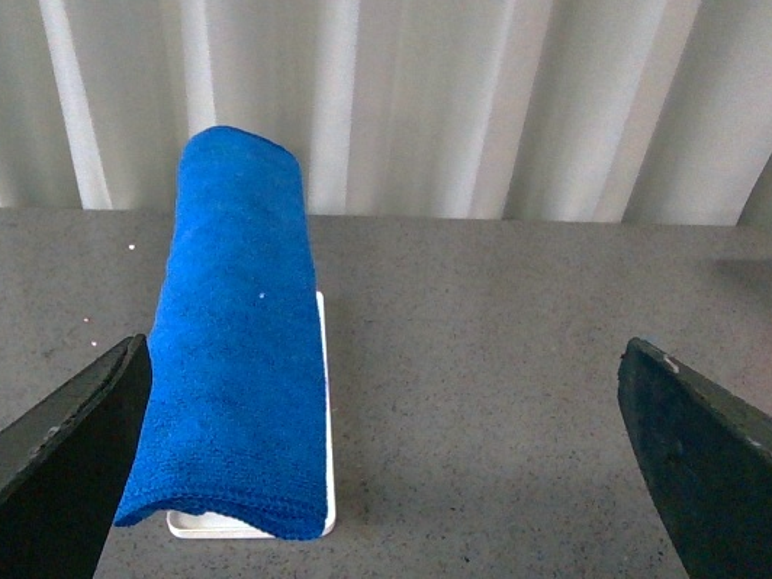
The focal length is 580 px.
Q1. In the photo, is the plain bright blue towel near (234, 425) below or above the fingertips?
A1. Below.

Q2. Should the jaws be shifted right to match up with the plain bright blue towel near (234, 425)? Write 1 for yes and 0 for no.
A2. 0

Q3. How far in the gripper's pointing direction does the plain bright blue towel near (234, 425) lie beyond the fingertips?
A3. 11.1 cm.

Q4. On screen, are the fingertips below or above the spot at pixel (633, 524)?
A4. Above.

